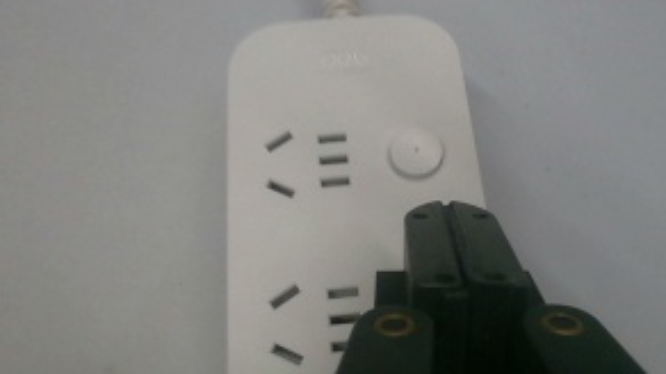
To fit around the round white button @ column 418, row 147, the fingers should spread 1.5 cm.
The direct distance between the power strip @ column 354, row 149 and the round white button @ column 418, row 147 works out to 1.7 cm.
